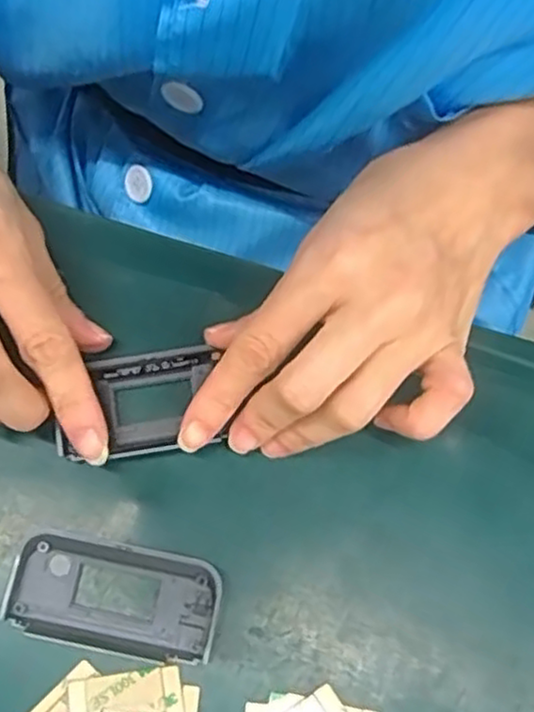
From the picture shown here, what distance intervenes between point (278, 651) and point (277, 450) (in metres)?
0.07

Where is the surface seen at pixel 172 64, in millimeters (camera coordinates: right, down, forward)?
(-35, -104, 263)

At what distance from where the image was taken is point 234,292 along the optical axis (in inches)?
11.54

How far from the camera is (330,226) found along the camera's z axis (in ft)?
0.81

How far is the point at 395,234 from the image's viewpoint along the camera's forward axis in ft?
0.79

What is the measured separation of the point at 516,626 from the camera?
0.851 ft

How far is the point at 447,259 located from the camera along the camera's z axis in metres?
0.25

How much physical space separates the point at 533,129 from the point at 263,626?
0.21 meters

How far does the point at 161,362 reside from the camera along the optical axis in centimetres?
27.4

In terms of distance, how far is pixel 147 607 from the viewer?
25.1cm

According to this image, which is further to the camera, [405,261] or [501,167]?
[501,167]

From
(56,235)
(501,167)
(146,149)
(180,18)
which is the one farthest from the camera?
(146,149)

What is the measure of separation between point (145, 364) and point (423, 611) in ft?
0.46

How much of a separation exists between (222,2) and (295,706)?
236 mm

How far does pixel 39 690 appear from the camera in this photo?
240mm

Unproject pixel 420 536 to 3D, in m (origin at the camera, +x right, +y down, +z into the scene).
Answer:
(0.059, 0.070, 0.269)

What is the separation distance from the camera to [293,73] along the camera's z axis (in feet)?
0.97

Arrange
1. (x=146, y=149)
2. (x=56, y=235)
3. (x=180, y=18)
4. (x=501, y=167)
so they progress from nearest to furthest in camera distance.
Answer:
(x=180, y=18)
(x=501, y=167)
(x=56, y=235)
(x=146, y=149)

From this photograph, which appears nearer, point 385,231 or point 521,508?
point 385,231

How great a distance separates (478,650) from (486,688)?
1.3 centimetres

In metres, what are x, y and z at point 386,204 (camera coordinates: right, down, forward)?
(0.040, -0.050, 0.247)
